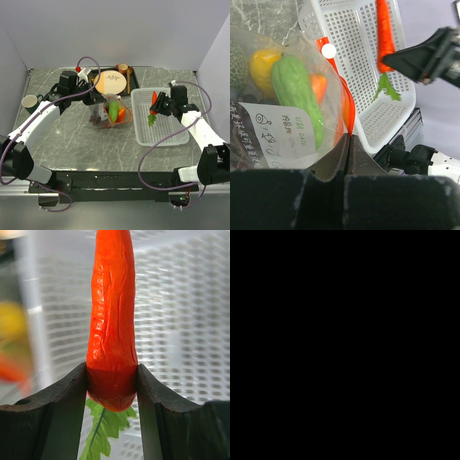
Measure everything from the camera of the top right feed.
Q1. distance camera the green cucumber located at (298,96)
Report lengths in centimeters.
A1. 18.4 centimeters

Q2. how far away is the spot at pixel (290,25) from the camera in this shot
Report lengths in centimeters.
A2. 37.0 centimeters

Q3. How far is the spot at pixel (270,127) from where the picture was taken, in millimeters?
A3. 169 millimeters

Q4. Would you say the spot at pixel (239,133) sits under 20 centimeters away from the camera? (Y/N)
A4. Y

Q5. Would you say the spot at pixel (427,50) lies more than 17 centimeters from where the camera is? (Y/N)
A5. Y

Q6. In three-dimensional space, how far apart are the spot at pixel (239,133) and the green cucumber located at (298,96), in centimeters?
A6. 6.1 centimeters

